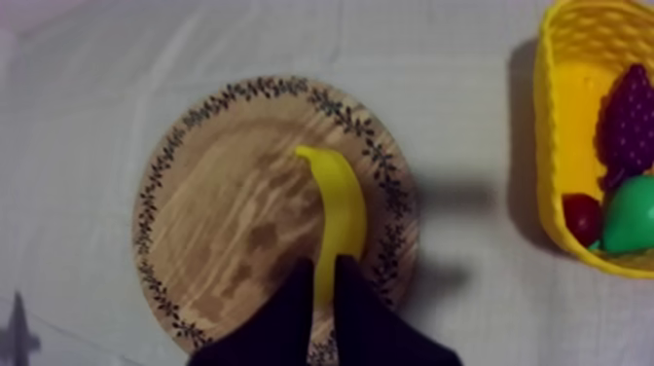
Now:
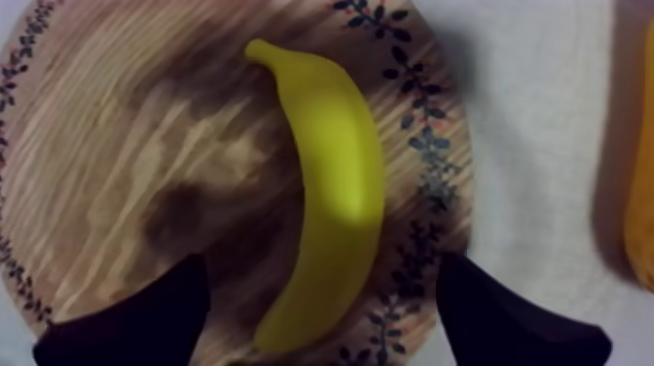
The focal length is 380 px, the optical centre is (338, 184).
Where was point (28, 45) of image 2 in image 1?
[170, 153]
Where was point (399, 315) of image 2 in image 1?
[386, 280]
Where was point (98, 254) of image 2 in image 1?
[216, 267]
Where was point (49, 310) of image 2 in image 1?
[176, 307]
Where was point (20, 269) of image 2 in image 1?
[159, 283]
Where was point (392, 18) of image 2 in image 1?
[364, 124]
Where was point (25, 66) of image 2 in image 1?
[168, 165]
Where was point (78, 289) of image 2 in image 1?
[200, 291]
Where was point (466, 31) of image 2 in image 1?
[408, 122]
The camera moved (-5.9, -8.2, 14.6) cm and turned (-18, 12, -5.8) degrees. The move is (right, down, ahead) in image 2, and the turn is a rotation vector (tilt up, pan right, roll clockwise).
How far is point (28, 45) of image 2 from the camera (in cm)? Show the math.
In image 1: (170, 153)
Lens distortion: too large to triangulate
Depth ≈ 16.3 cm
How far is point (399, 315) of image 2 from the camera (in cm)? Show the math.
In image 1: (386, 280)
Lens distortion: too large to triangulate
Depth ≈ 17.6 cm
